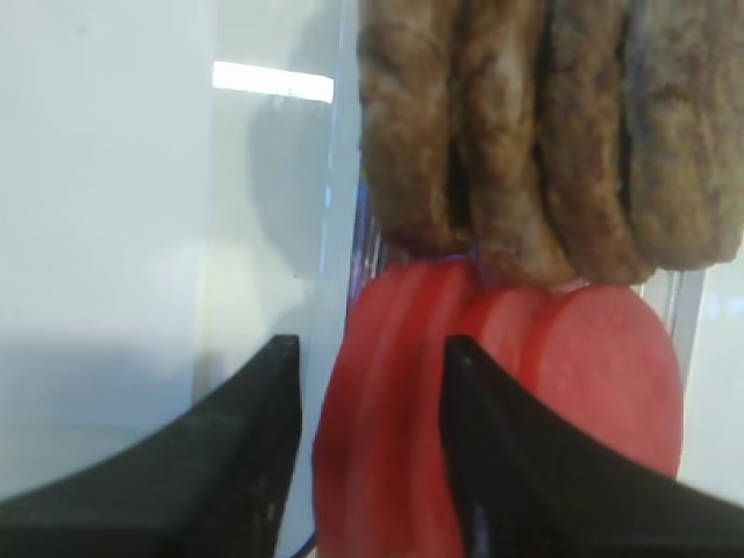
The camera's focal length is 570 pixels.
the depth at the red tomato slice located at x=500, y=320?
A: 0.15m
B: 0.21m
A
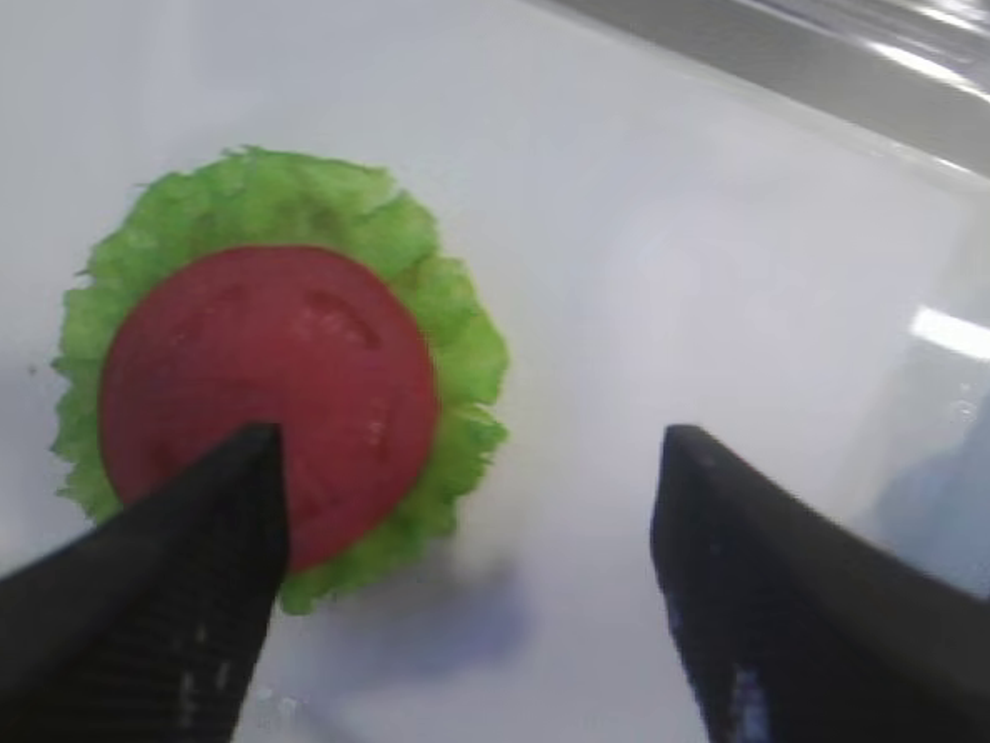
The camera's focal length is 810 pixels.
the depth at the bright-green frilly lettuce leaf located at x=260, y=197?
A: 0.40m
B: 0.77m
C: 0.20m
C
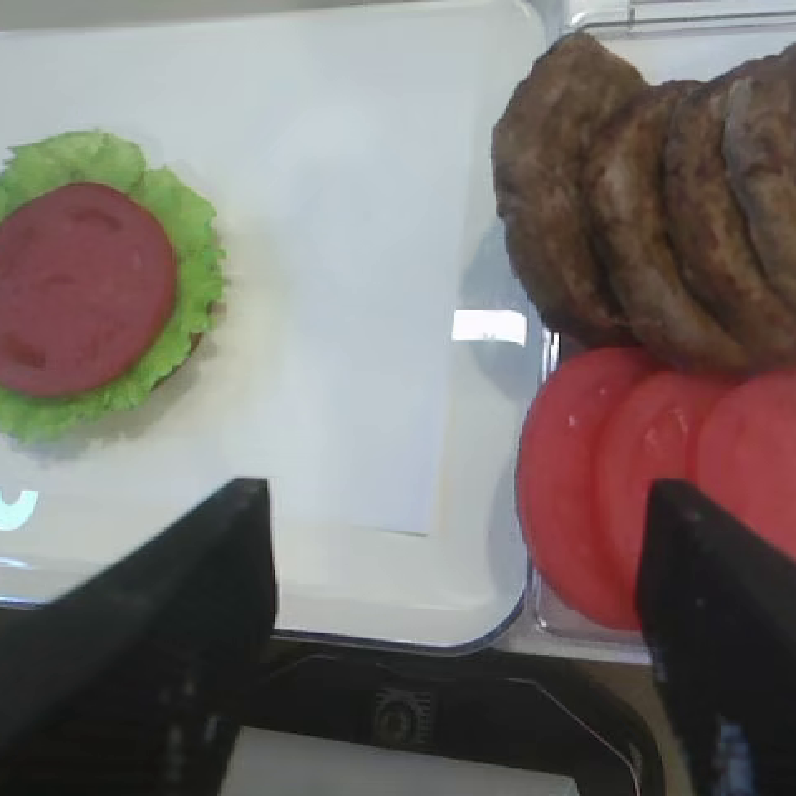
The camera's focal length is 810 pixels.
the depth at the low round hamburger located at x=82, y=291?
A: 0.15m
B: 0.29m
B
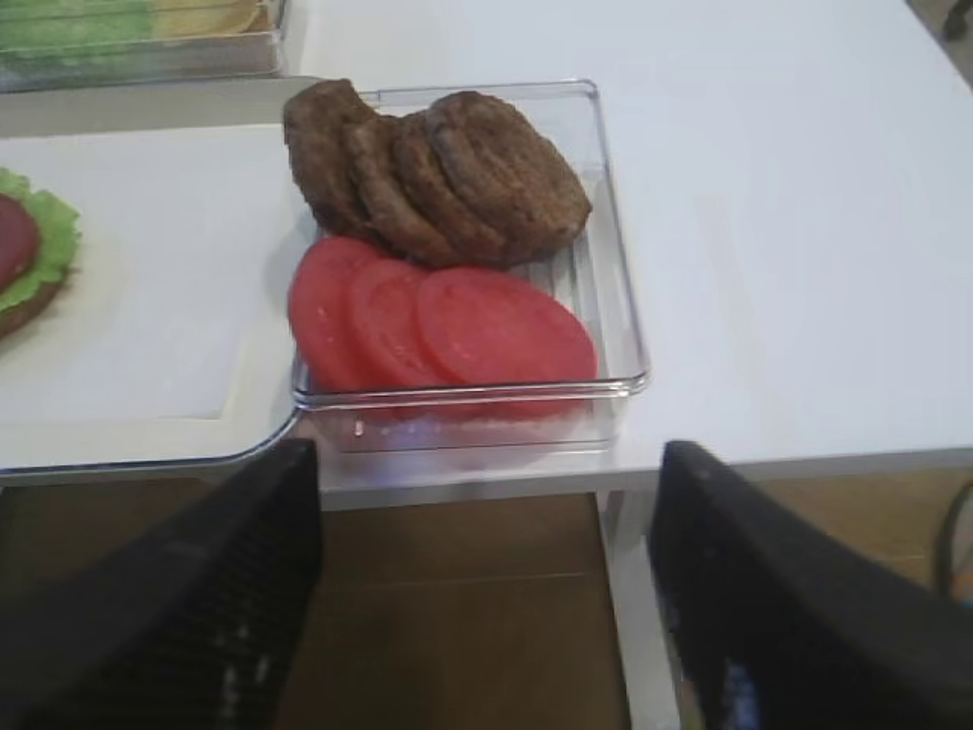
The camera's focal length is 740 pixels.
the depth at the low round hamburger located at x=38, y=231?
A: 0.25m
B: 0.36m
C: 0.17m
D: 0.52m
B
